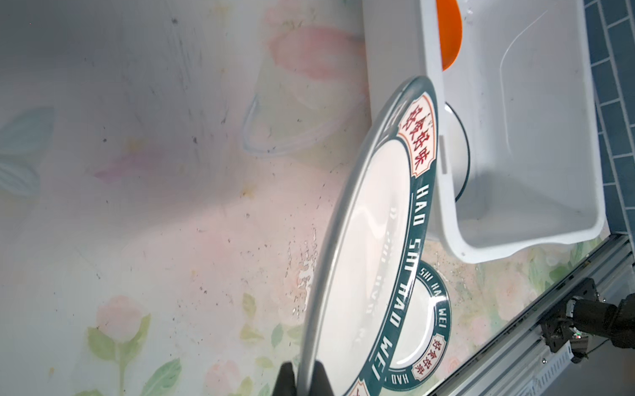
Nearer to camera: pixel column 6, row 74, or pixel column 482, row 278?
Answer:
Pixel column 6, row 74.
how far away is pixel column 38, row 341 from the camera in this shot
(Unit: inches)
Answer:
10.0 inches.
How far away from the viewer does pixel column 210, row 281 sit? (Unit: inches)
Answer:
12.9 inches.
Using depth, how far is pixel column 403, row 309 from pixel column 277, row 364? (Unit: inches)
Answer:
8.5 inches.
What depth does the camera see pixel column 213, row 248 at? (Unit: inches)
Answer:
13.1 inches.
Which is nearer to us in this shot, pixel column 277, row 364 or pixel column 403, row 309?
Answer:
Pixel column 403, row 309.
